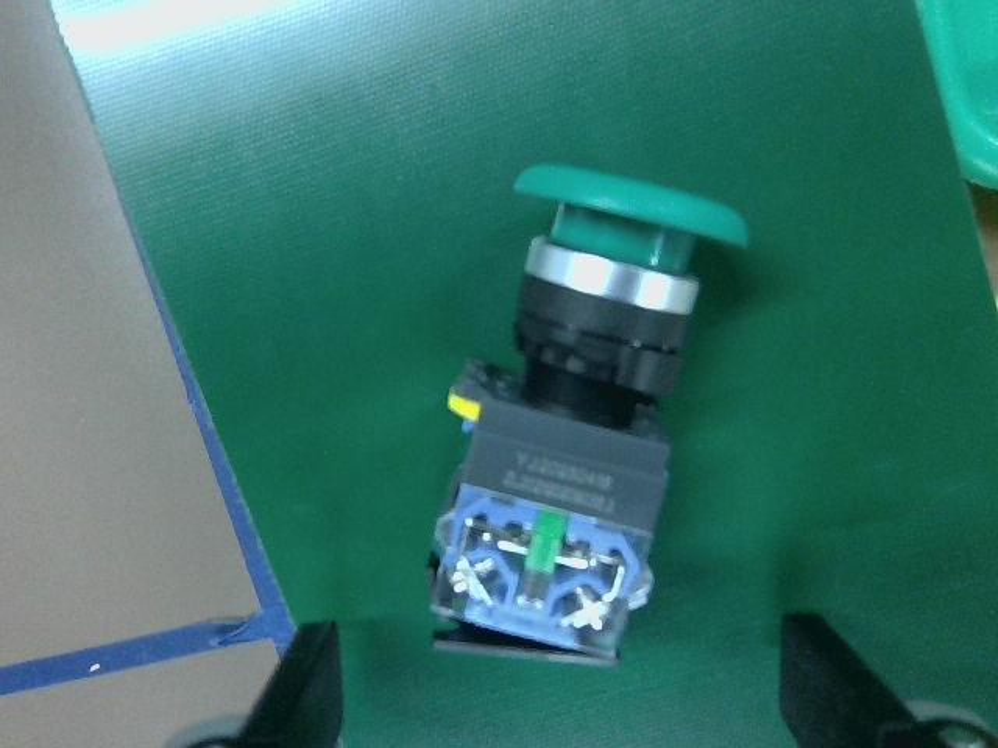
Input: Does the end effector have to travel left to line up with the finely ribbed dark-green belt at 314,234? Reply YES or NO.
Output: YES.
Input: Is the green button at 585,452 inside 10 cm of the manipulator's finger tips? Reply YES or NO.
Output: YES.
